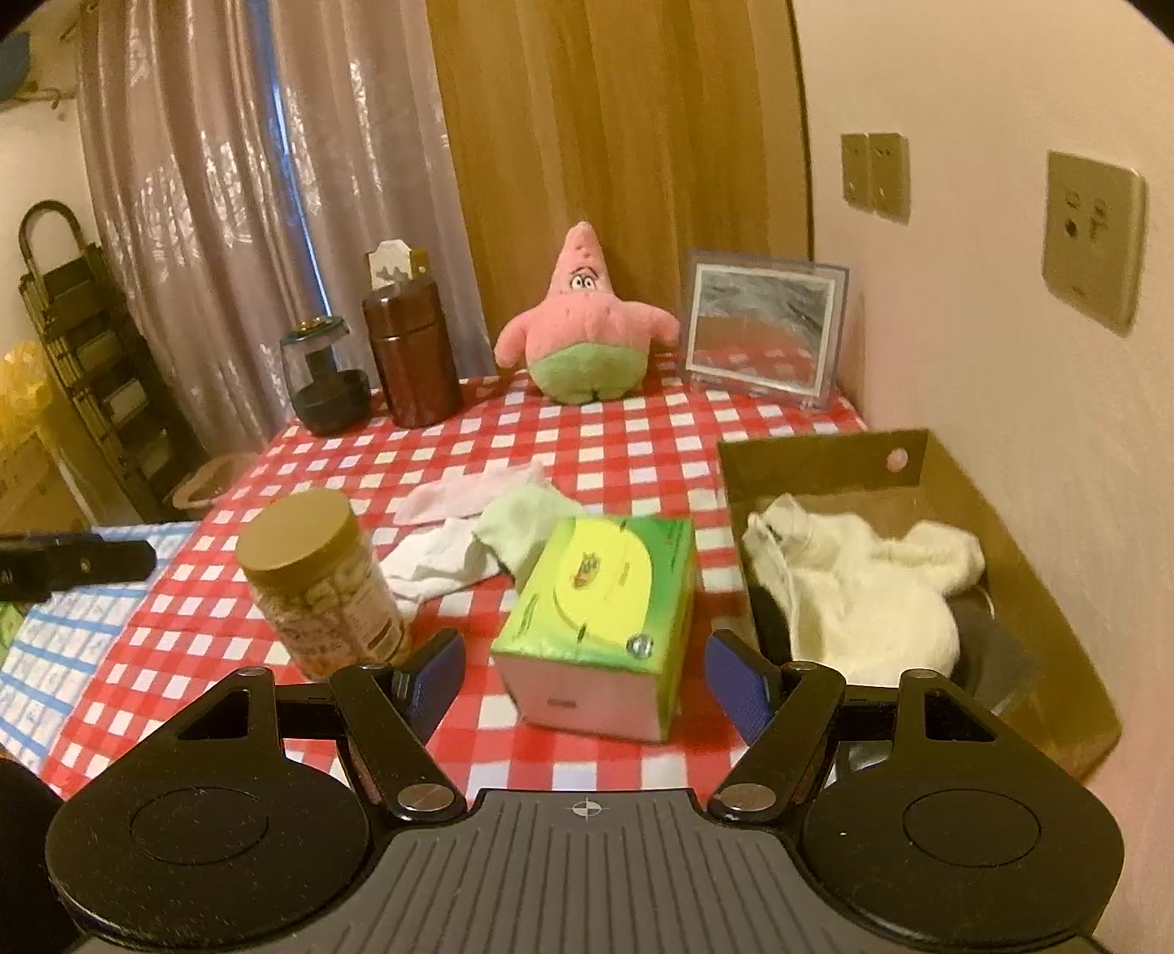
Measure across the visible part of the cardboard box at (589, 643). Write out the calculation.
Physical size ≈ 14.2 cm
Edge pixels: (578, 732), (607, 516)
Apparent size = √((607 − 578)² + (732 − 516)²) = 218 px
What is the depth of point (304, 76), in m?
1.127
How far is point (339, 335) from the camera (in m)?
0.703
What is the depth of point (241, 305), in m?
1.592
